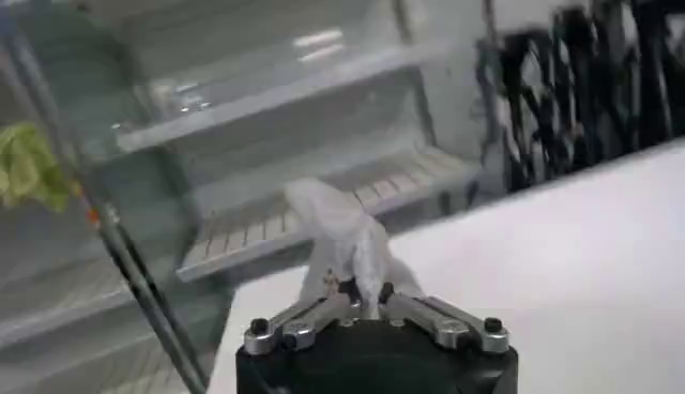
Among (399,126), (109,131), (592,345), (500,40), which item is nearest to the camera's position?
(592,345)

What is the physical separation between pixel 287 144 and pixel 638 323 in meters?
1.11

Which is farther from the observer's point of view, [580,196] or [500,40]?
[500,40]

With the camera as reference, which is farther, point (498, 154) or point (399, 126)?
point (399, 126)

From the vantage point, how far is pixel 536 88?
43.03 inches

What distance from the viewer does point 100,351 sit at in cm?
126.9

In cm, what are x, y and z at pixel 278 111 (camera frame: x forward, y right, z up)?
(124.9, -22.8, 31.7)

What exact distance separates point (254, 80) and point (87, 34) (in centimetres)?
48.0

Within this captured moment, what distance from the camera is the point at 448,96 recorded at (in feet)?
3.67

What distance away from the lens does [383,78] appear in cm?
128.8

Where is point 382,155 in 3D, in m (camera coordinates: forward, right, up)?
(1.368, 0.151, 0.177)

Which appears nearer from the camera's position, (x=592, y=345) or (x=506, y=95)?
(x=592, y=345)

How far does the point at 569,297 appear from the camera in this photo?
1.368 ft

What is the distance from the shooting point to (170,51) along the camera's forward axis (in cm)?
115.8

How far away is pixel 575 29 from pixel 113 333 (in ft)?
6.26

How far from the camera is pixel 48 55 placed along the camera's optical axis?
0.80 metres

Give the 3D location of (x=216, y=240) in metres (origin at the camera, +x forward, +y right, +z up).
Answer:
(1.086, -0.390, -0.119)

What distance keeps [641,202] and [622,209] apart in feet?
0.11

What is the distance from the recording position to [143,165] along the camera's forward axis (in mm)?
1060

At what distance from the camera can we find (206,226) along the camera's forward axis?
121.4cm

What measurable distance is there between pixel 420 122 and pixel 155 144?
2.959 ft

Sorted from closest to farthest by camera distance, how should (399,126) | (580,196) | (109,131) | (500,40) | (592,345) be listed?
(592,345), (580,196), (109,131), (500,40), (399,126)

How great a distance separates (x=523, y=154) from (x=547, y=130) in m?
0.11
